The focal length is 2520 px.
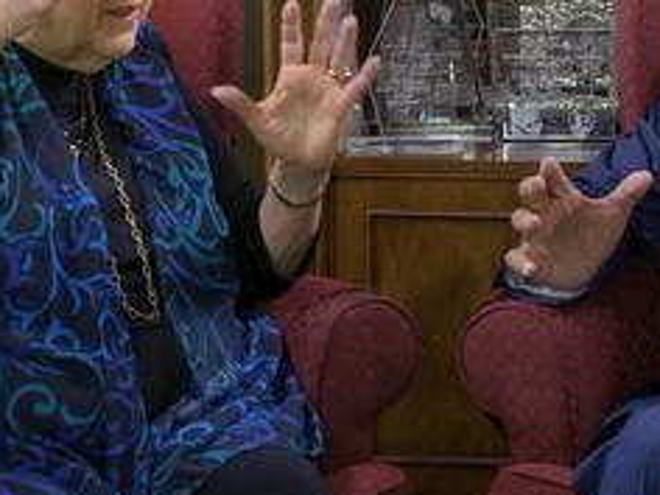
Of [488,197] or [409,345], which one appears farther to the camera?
[488,197]

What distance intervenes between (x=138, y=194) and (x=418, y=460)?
1104mm

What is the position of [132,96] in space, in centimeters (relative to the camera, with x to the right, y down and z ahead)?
(-21, -16, 272)

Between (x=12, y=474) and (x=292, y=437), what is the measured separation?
1.01ft

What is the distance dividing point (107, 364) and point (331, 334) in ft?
0.94

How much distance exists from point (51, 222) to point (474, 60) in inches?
50.1

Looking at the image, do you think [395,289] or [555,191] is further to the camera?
[395,289]

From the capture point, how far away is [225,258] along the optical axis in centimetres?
270

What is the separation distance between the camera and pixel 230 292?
107 inches

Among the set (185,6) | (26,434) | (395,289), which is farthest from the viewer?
(395,289)

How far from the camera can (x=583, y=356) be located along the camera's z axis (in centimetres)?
274

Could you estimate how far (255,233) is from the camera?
2.72m

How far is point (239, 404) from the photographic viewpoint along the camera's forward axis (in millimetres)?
2630

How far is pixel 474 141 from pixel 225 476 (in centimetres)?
126

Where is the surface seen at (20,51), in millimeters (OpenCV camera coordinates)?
(-321, -203, 2634)

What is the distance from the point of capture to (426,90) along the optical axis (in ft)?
12.0

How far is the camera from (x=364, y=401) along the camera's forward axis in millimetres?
2725

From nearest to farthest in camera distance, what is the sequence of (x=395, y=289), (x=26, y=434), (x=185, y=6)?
(x=26, y=434), (x=185, y=6), (x=395, y=289)

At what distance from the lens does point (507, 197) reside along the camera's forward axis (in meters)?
3.54

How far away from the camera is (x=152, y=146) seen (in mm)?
2704

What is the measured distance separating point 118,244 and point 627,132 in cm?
66

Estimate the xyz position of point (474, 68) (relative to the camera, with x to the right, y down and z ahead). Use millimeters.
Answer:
(211, -262, 3688)

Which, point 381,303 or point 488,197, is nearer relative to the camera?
point 381,303
